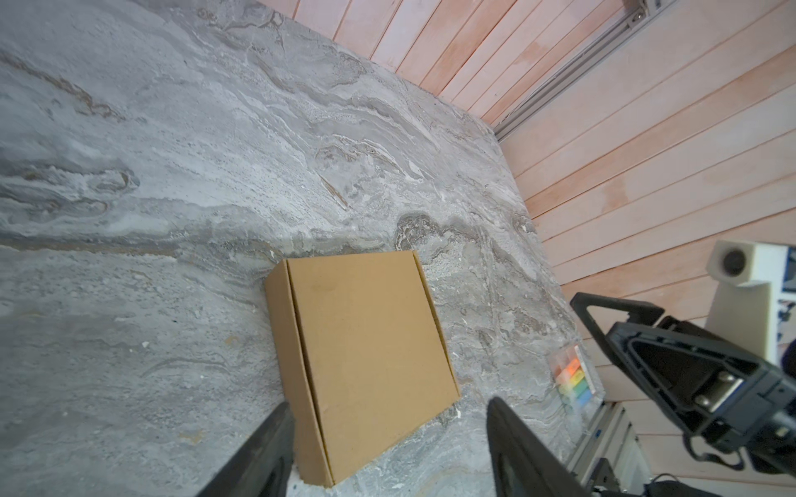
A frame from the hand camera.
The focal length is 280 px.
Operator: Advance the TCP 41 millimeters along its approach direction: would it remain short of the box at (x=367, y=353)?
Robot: Yep.
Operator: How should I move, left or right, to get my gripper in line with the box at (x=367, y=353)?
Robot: Left.
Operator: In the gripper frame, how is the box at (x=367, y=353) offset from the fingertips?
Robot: 19 millimeters left, 77 millimeters down, 101 millimeters forward.
